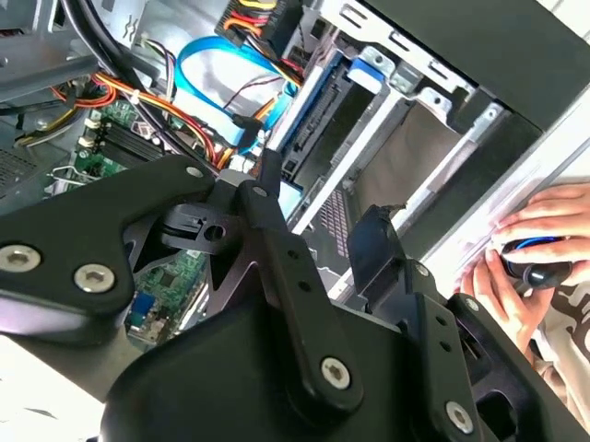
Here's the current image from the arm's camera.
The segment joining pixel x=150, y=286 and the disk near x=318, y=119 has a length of 33.4 centimeters.
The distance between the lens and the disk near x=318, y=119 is 19.0 centimeters.
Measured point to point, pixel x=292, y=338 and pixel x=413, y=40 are 14.1 centimeters apart.
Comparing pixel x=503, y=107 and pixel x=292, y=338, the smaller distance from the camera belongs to pixel x=292, y=338.
